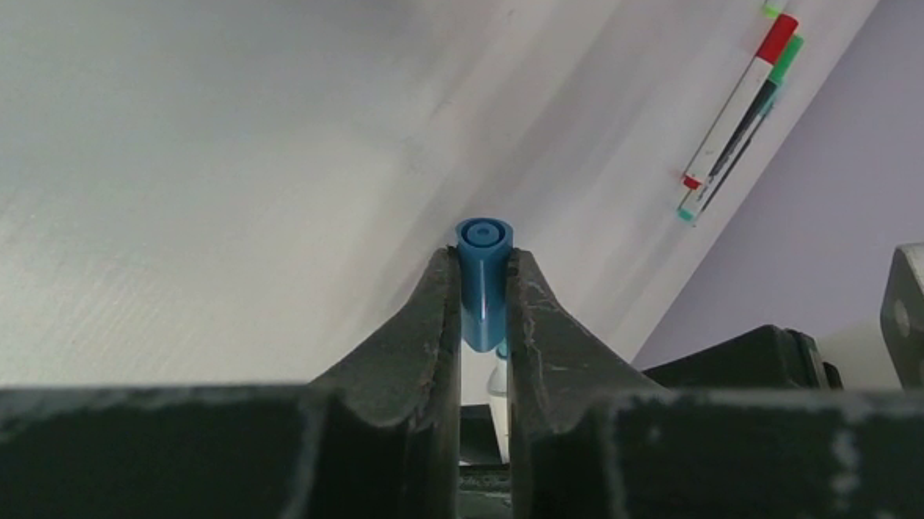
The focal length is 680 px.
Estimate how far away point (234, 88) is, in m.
0.124
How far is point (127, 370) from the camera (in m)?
0.142
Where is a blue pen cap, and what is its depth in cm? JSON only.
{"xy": [482, 234], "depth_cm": 13.8}
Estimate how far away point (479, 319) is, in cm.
13.3
